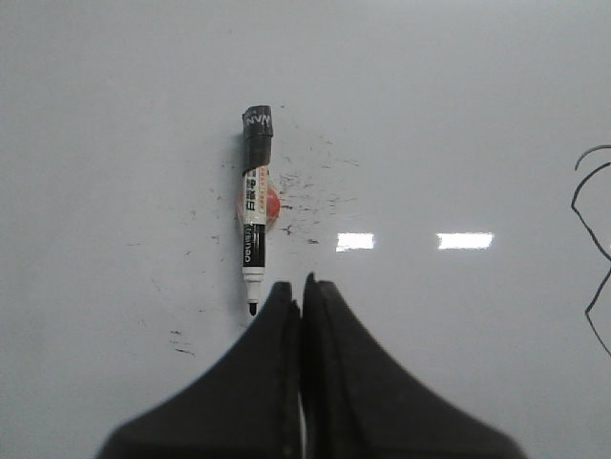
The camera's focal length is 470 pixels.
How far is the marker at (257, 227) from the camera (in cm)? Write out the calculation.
Physical span ≈ 13.0 cm
Edge pixels: (257, 106), (257, 302)
Span in pixels = 302 - 106 = 196 px
Distance = focal length * physical span / span in pixels = 470 * 13.0 / 196 = 31.2 cm
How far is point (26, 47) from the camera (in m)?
0.35
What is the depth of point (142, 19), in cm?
35.0
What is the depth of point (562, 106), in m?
0.35
